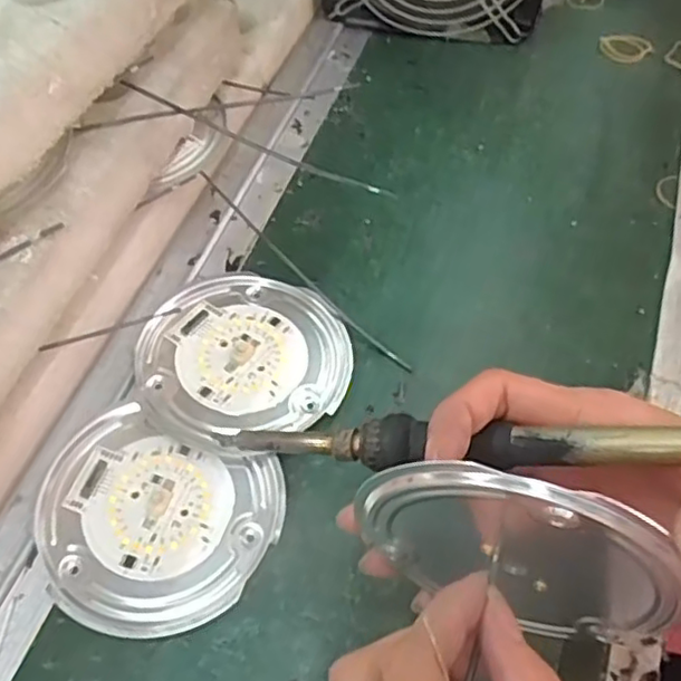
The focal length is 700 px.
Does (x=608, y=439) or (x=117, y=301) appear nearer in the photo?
(x=608, y=439)

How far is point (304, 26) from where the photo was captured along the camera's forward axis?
1.617ft

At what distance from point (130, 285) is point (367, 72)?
0.24 m

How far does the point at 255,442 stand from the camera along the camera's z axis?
0.28 meters

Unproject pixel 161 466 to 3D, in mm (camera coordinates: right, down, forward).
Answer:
(-81, 57, 315)

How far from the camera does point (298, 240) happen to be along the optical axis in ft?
1.31

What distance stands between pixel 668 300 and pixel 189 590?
11.04 inches

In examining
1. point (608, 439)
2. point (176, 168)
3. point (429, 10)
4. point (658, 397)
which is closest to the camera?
point (608, 439)

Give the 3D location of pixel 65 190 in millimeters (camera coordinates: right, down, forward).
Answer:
(-120, -65, 303)

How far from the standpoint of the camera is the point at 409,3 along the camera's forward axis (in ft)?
1.58

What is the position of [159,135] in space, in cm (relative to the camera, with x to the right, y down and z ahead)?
(-9.4, -10.6, 35.9)

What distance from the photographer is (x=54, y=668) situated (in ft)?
0.90

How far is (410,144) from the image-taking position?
0.45 m

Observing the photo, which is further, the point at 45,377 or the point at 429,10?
the point at 429,10

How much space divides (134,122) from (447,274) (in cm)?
17.9

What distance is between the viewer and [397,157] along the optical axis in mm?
439

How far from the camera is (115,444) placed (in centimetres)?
31.9

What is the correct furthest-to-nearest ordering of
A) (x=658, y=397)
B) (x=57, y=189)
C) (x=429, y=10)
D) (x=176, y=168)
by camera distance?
(x=429, y=10) > (x=176, y=168) > (x=658, y=397) > (x=57, y=189)

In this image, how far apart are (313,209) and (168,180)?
0.09 meters

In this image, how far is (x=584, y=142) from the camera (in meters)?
0.45

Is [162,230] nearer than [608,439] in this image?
No

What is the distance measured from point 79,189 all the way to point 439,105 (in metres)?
0.26

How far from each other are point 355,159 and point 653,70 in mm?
229
